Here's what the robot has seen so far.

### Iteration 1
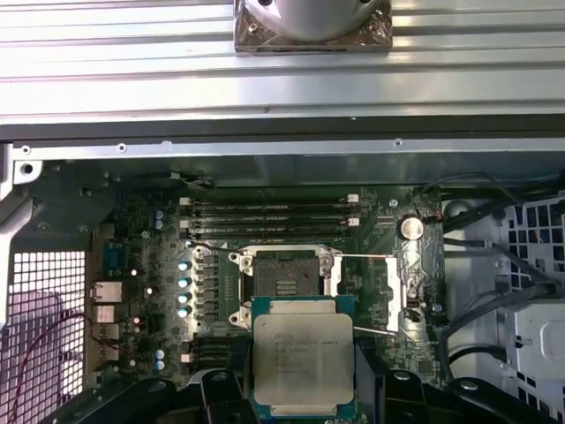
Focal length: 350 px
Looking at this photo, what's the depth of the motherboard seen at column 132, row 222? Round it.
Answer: around 32 cm
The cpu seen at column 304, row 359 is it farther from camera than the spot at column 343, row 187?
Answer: no
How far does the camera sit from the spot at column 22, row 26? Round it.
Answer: around 36 cm
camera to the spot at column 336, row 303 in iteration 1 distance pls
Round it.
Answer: around 16 cm
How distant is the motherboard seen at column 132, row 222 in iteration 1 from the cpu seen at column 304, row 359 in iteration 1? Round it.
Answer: around 23 cm

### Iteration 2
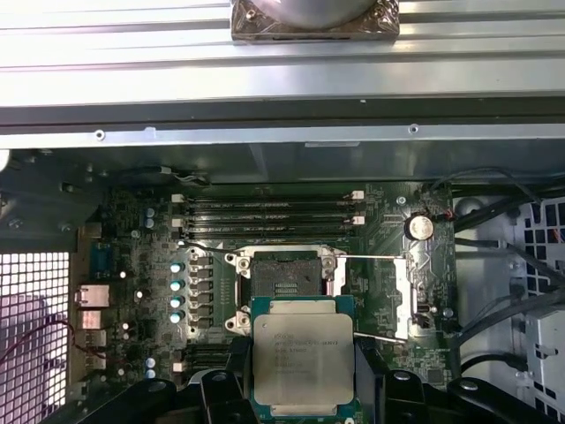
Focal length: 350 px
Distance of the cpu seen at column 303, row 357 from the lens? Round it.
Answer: around 15 cm
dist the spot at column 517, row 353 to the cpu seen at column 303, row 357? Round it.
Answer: around 25 cm
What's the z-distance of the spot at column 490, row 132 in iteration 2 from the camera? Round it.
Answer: around 15 cm

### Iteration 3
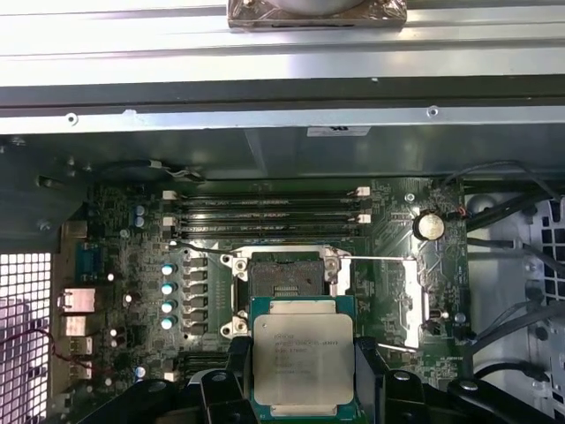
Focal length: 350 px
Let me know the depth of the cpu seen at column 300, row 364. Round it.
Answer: around 15 cm
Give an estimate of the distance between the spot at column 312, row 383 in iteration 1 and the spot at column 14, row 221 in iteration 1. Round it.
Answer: around 18 cm

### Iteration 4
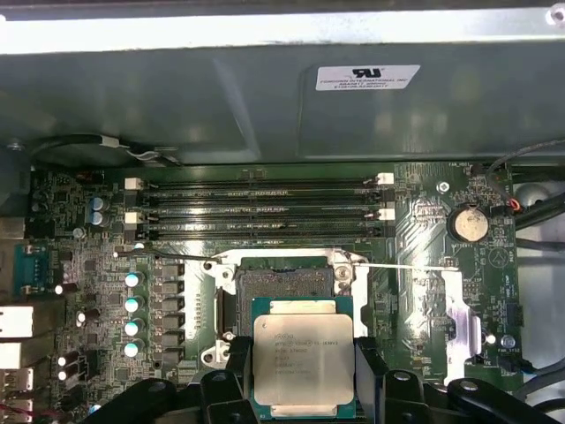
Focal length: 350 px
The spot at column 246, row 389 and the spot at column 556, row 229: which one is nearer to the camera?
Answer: the spot at column 246, row 389
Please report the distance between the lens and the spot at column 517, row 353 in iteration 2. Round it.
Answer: around 30 cm
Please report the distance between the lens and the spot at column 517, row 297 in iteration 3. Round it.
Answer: around 28 cm
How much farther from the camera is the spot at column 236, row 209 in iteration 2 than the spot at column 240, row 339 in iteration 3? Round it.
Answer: 15 cm
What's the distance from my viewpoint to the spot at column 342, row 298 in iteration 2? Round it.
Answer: around 16 cm
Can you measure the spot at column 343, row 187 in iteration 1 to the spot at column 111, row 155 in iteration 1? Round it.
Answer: around 20 cm
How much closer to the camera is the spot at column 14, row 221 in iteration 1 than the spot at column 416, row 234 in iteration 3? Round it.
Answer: 8 cm
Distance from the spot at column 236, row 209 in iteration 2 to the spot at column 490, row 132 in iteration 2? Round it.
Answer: around 20 cm
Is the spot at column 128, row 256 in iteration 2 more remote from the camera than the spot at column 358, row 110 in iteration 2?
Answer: yes
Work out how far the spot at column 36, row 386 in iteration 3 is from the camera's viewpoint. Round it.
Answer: around 23 cm
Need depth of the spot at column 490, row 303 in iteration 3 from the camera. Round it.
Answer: around 28 cm
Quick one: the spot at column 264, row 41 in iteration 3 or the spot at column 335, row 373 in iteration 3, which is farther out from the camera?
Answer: the spot at column 264, row 41 in iteration 3
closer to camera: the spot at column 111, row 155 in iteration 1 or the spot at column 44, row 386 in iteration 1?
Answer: the spot at column 111, row 155 in iteration 1
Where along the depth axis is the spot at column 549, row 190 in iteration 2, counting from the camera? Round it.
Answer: around 27 cm
